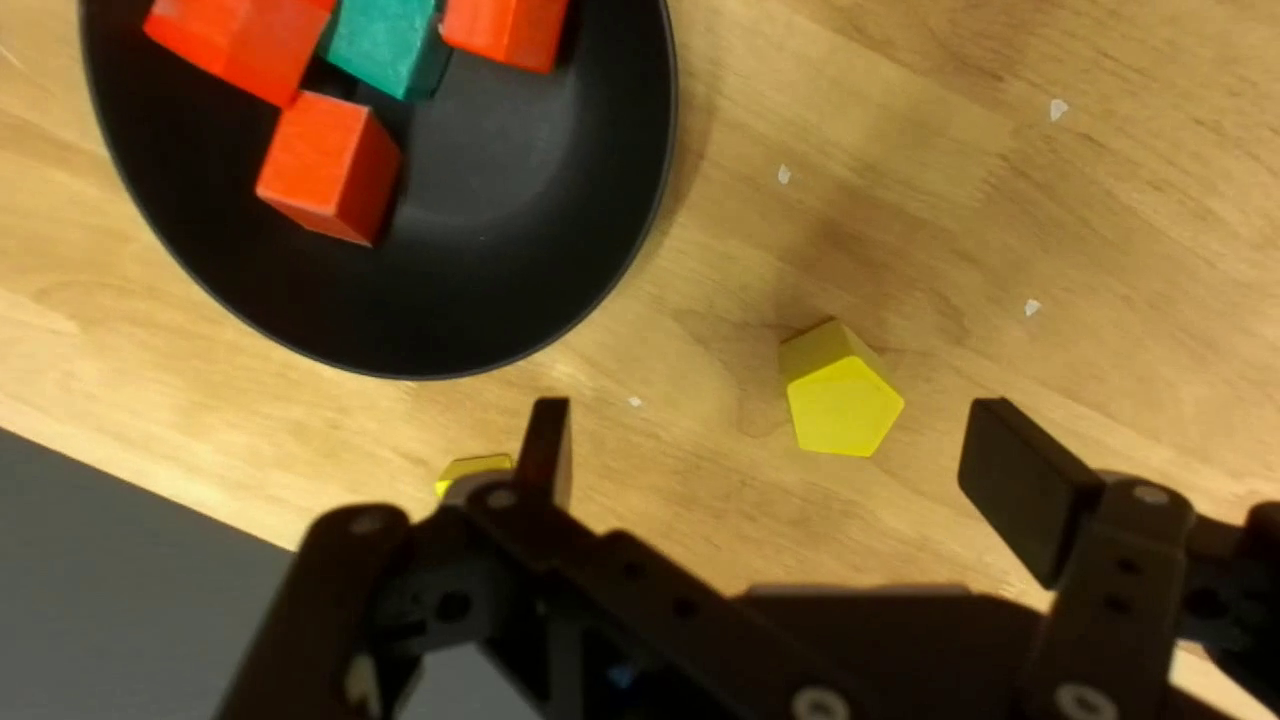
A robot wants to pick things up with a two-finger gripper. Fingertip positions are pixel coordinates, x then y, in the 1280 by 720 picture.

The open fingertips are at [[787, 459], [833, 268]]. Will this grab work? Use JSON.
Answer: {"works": true}

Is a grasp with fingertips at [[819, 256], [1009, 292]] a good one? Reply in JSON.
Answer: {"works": false, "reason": "misses"}

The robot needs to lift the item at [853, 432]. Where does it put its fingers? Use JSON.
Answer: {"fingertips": [[758, 402], [912, 351]]}

